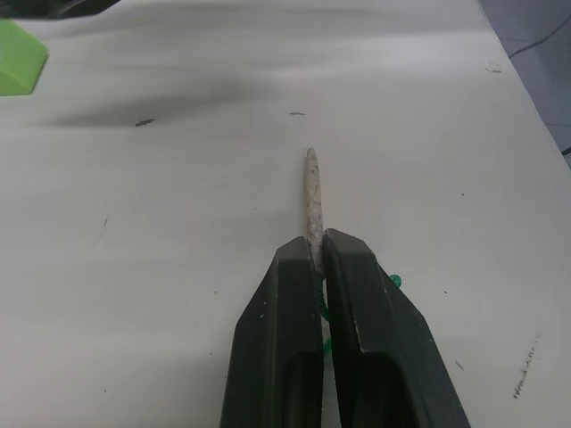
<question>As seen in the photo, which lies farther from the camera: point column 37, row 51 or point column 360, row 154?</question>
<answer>Of point column 37, row 51 and point column 360, row 154, the one sitting further away is point column 37, row 51.</answer>
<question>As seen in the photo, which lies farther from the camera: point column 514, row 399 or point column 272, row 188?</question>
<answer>Of point column 514, row 399 and point column 272, row 188, the one sitting further away is point column 272, row 188.</answer>
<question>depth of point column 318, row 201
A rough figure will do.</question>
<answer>From the viewpoint of this photo, point column 318, row 201 is 12 centimeters away.</answer>
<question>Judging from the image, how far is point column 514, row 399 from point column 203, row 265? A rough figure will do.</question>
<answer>The estimated distance from point column 203, row 265 to point column 514, row 399 is 9 centimeters.</answer>
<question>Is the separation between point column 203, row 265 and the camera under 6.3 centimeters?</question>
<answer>no</answer>
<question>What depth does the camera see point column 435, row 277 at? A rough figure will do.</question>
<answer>The camera sees point column 435, row 277 at a depth of 11 centimeters.</answer>
